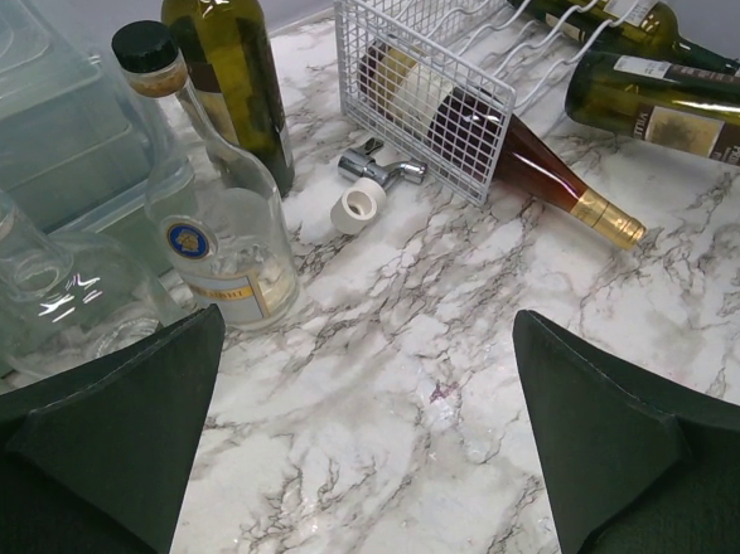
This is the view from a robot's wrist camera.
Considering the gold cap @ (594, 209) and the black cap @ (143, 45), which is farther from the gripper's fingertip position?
The gold cap
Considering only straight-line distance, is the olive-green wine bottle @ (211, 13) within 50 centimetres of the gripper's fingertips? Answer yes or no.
Yes
